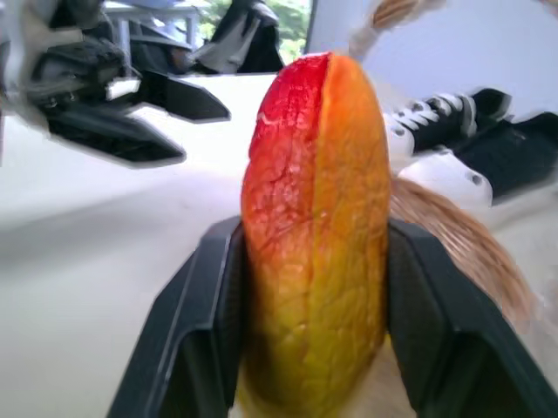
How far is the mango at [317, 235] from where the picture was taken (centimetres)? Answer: 6.9
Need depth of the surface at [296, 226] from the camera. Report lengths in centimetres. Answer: 7.0
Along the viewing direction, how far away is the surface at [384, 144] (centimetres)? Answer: 8.3
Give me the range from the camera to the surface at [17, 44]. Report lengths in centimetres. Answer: 17.5
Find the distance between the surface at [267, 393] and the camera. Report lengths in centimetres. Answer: 7.2
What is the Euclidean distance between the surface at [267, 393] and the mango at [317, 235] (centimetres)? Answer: 3.5
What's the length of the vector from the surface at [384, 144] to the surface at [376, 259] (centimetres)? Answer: 2.8
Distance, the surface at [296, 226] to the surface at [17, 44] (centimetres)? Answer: 19.3
